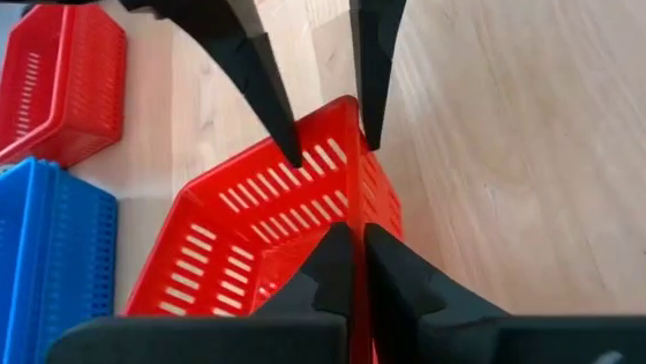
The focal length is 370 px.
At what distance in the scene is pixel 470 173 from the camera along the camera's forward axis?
0.180 metres

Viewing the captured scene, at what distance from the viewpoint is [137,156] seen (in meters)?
0.330

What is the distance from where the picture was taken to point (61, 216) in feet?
0.896

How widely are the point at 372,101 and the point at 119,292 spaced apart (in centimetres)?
27.0

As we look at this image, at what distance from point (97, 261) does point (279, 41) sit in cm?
22.0

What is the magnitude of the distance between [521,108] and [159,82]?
30.0 cm

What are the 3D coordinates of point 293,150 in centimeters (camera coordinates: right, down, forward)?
(-1.2, -1.3, 15.1)

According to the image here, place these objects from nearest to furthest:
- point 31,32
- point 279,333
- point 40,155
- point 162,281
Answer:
1. point 279,333
2. point 162,281
3. point 40,155
4. point 31,32

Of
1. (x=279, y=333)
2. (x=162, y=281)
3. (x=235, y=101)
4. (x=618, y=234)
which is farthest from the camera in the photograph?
(x=235, y=101)

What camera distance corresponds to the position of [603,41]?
0.164m

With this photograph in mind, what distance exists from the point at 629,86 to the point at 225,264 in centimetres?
20.2

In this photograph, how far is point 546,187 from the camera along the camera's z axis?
6.38 inches

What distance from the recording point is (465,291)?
0.066m

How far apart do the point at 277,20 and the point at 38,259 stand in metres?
0.235

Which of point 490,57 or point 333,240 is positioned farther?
point 490,57

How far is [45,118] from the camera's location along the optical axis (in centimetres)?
38.3

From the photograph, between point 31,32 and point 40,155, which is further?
point 31,32

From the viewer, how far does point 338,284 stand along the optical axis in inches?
2.70

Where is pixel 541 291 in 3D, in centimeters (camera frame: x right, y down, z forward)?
(9.1, 4.5, 15.4)

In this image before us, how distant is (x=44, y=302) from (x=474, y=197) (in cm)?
27.6

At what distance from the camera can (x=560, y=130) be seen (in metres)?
0.164

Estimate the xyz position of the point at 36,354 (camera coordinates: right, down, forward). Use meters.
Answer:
(-0.181, 0.108, 0.234)

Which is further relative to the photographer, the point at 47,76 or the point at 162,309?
the point at 47,76
